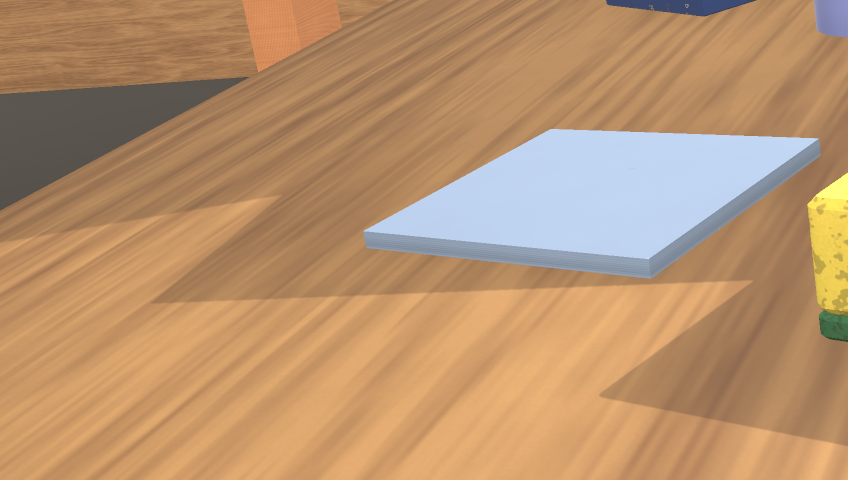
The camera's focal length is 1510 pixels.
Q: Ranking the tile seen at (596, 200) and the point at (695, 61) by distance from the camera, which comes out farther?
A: point at (695, 61)
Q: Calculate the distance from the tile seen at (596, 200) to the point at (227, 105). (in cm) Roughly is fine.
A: 28
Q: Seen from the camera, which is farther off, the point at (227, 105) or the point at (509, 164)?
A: point at (227, 105)
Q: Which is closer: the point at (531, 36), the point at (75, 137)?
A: point at (531, 36)
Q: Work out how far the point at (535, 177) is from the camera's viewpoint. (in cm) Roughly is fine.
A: 48
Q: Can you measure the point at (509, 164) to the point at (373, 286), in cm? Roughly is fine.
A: 9
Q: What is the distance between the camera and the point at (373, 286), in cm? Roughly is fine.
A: 43
